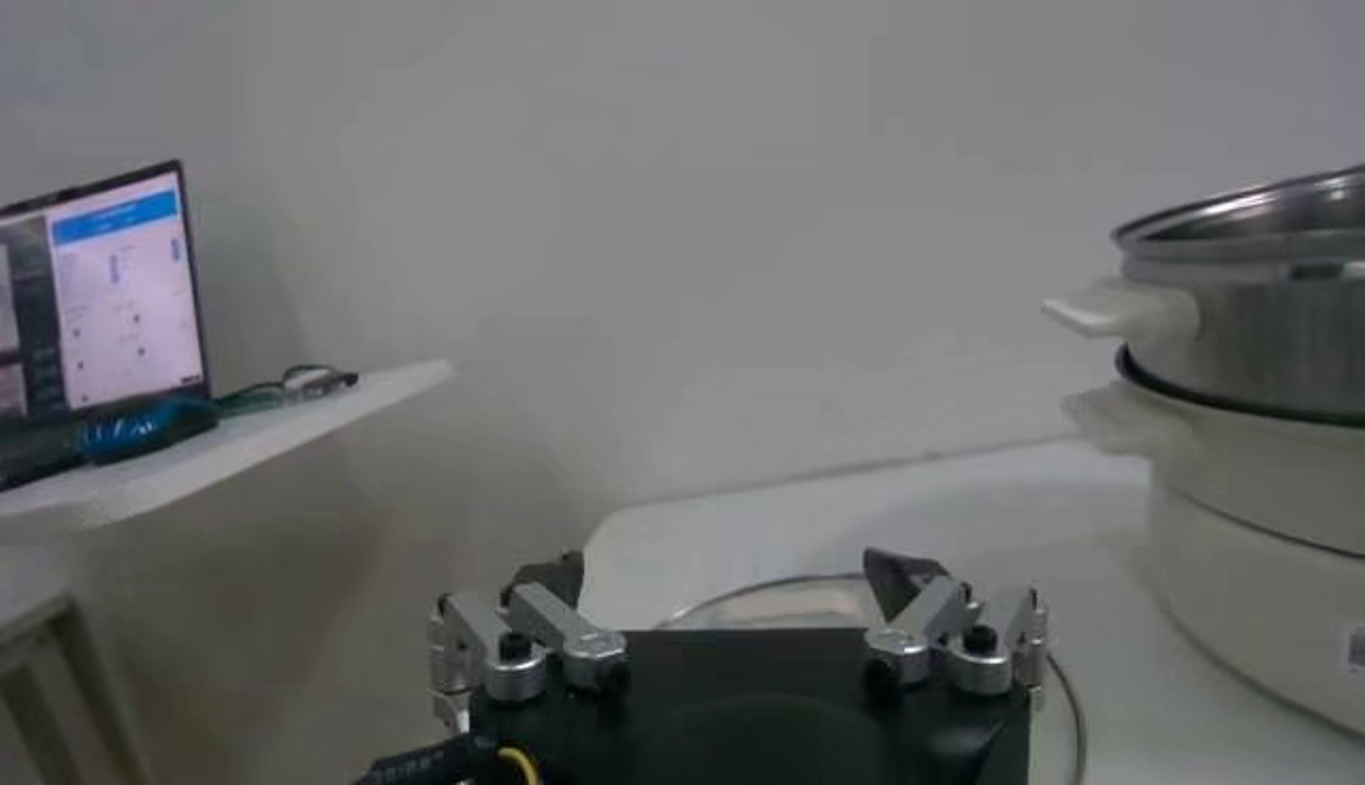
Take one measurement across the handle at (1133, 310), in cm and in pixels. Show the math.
Actual size ≈ 7.4 cm
Opposite edges: (1051, 299), (1198, 320)
Size in the image = √((1198 − 1051)² + (320 − 299)²) = 148 px
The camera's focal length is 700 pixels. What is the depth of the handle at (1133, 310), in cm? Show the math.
Distance from the camera = focal length × actual size / size in the image = 700 × 7.4 / 148 = 35.0 cm
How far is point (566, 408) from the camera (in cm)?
76.6
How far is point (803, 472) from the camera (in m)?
0.74
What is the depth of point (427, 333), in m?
0.77
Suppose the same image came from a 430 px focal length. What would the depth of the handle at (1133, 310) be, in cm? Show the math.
Distance from the camera = focal length × actual size / size in the image = 430 × 7.4 / 148 = 21.5 cm
